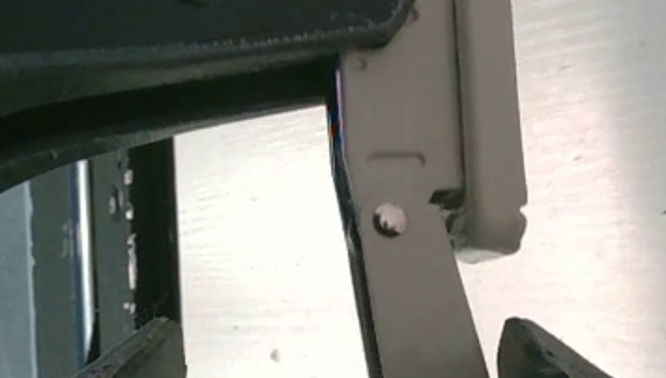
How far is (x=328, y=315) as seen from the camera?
0.298m

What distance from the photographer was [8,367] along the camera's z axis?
52.1 cm

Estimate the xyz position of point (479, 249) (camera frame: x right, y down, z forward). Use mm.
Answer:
(26, 11, 140)

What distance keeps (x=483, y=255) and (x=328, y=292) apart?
15.9 centimetres

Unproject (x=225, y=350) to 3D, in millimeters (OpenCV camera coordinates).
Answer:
(-47, 71, 347)

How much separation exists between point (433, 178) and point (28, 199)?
0.409 meters

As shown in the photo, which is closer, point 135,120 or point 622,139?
point 135,120

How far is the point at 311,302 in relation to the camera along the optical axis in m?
0.306

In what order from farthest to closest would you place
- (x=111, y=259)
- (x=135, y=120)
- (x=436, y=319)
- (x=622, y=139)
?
(x=111, y=259) → (x=622, y=139) → (x=135, y=120) → (x=436, y=319)

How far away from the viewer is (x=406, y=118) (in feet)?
0.465

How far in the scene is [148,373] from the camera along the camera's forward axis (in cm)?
11.9

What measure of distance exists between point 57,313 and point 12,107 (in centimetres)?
36.0

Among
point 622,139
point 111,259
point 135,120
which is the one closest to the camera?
point 135,120

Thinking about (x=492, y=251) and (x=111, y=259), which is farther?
(x=111, y=259)

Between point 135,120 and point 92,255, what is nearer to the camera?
point 135,120

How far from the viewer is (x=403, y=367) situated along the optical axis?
13.1 centimetres

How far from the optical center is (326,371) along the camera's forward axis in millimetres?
298

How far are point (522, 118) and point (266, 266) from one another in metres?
0.133

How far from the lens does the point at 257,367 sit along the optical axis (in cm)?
33.0

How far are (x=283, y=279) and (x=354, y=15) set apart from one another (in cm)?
19.1

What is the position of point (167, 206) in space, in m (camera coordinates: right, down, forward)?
(-0.079, 0.009, 0.389)

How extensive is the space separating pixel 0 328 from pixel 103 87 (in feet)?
1.479

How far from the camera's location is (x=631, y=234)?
0.210 metres
